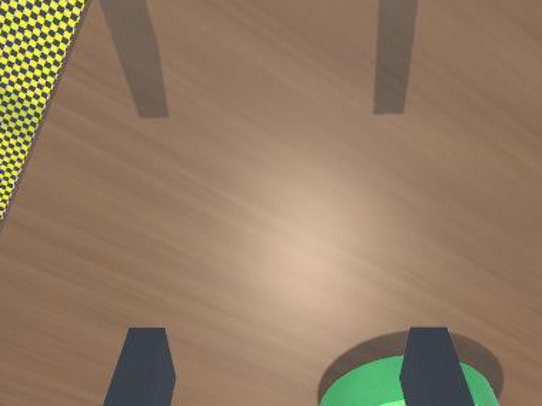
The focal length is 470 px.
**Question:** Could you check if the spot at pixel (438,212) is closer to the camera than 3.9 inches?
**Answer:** no

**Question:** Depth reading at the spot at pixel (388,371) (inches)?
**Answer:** 8.9 inches from the camera.

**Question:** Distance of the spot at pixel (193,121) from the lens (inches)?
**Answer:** That's 6.6 inches.

